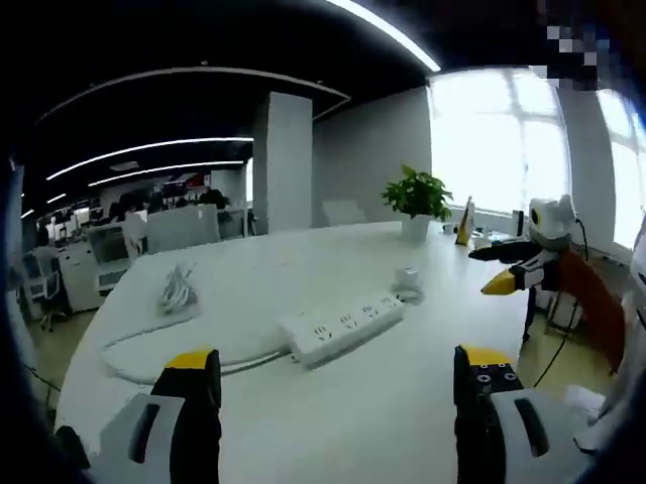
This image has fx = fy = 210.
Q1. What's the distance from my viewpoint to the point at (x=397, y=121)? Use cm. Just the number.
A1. 234.6

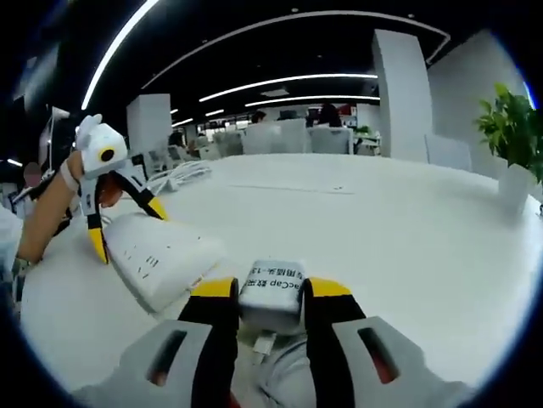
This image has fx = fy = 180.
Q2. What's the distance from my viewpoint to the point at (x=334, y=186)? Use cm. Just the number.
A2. 36.4

